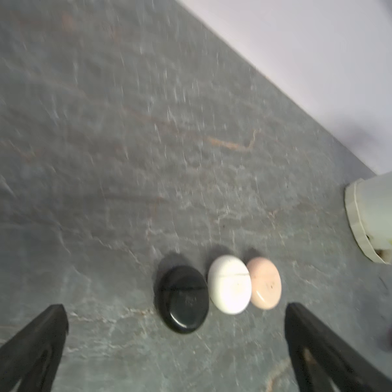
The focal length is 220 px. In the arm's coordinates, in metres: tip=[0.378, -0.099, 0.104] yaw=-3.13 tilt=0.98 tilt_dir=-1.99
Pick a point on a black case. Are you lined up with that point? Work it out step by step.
Black case: at (182, 298)
Where the gripper would land if lowered straight down: (107, 306)
Gap right in the image ≈ 0.055 m
Gap up in the image ≈ 0.004 m
Image right, in the arm's axes = (cos(yaw), sin(yaw)) = (cos(-3.13), sin(-3.13)) = (-1.000, -0.012)
Image up, in the arm's axes = (-sin(yaw), cos(yaw)) = (0.012, -1.000)
Move = gap right × image right + gap up × image up = 0.055 × (-1.000, -0.012) + 0.004 × (0.012, -1.000) = (-0.055, -0.005) m
Goal = tip + move = (0.378, -0.099) + (-0.055, -0.005) = (0.323, -0.104) m
Length of the move = √((-0.055)² + (-0.005)²) = 0.055 m
Lined up (within 0.02 m)? 0.055 ≥ 0.02, so no
